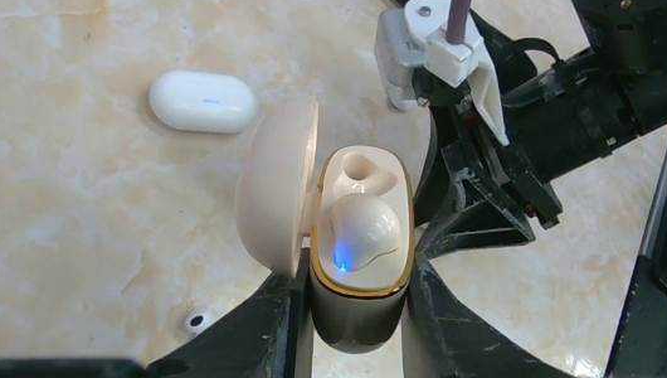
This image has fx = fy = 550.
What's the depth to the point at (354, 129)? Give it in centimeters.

roughly 41 centimeters

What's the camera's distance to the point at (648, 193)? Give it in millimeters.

roughly 549 millimeters

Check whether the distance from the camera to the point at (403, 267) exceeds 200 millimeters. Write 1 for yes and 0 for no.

0

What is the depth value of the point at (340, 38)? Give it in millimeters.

roughly 450 millimeters

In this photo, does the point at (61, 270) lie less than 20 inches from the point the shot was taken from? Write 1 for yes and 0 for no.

1

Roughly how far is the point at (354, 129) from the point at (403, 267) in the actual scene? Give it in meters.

roughly 0.31 meters

